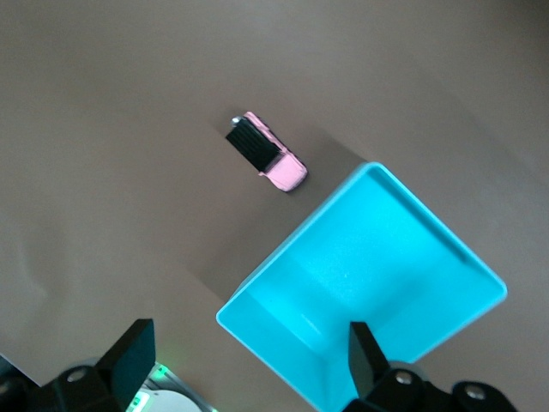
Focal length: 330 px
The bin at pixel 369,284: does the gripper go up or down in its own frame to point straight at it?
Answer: down
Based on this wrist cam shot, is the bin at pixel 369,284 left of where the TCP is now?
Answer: no
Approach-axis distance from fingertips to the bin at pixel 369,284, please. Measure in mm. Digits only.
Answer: 318
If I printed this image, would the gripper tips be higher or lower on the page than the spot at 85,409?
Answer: higher
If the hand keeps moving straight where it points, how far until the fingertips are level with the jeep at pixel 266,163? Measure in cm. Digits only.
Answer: 27.2
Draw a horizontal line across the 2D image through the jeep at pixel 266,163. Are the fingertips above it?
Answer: no
